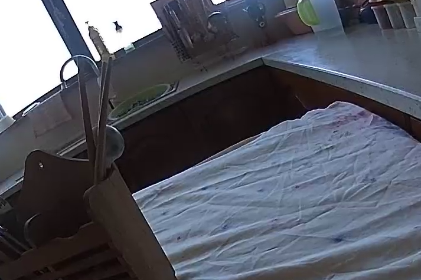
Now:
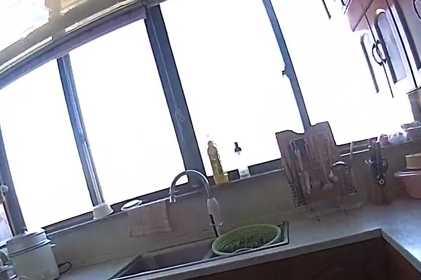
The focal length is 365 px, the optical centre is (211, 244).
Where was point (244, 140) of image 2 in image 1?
[123, 18]
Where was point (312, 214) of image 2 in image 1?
[199, 66]
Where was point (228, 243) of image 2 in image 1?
[123, 109]
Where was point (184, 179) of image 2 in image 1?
[74, 68]
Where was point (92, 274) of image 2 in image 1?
[8, 181]
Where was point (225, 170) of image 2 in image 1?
[111, 50]
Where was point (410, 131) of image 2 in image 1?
out of view
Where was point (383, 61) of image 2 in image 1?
out of view
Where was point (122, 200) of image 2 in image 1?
[21, 108]
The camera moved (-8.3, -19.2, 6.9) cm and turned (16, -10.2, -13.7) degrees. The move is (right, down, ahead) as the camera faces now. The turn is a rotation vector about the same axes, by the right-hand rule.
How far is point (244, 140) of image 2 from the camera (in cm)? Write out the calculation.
Same point in image 1: (123, 18)
Lens distortion: too large to triangulate
Depth by eye: about 194.8 cm
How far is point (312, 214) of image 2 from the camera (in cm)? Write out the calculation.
Same point in image 1: (199, 66)
Lens distortion: too large to triangulate
Depth by eye: about 164.8 cm
